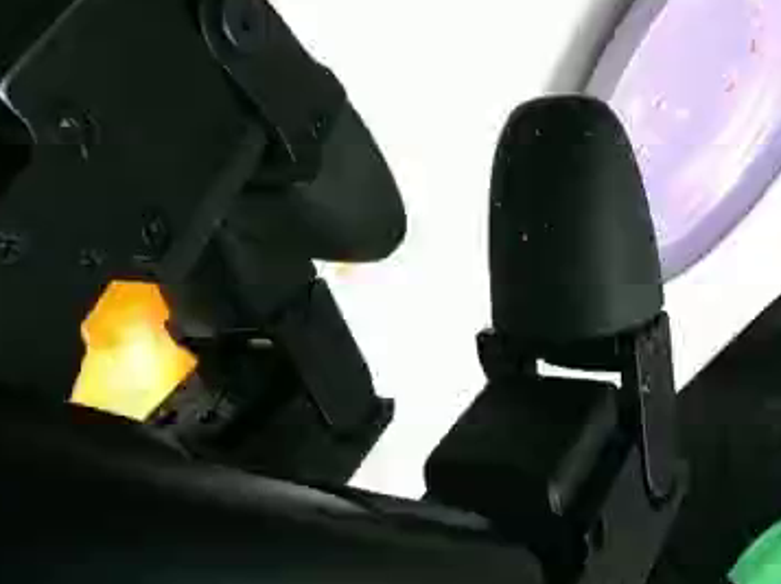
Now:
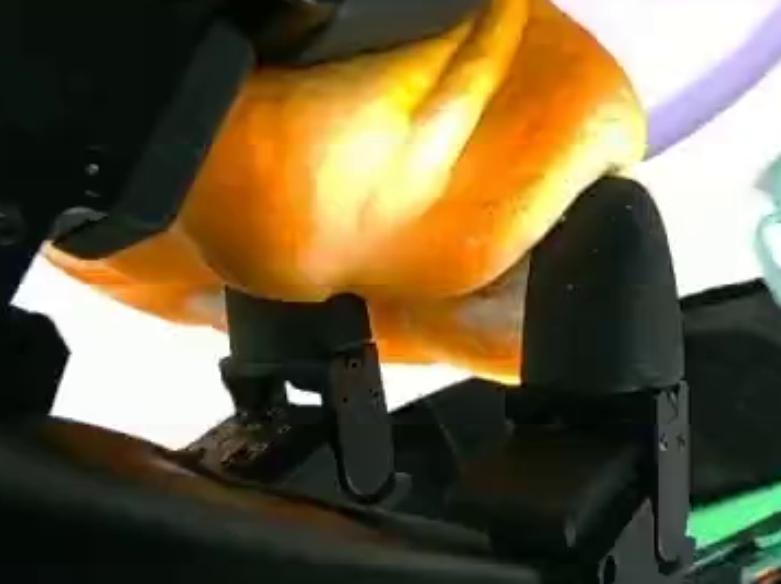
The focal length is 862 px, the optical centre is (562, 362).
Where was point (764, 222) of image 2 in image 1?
out of view
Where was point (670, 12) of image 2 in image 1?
[743, 105]
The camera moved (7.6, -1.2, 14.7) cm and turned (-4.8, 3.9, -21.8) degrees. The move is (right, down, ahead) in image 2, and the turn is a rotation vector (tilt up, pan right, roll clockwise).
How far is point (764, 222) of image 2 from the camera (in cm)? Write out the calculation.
Same point in image 1: out of view, so can't triangulate
Depth: about 44.0 cm
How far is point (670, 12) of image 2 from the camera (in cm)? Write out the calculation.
Same point in image 1: (743, 105)
Lens distortion: small
Without the rotation = (743, 105) rotated by (4.8, -3.9, 21.8) degrees = (784, 107)
Disparity in x = 784 - 670 = 114 px
Pixels from centre = 784 - 562 = 222 px
Depth = (focal length * move right - pixels from centre * move ahead) / disparity = (862 * 7.6 - 222 * 14.7) / 114 = (6551.2 - 3263.4) / 114 = 3287.8 / 114 = 28.8 cm
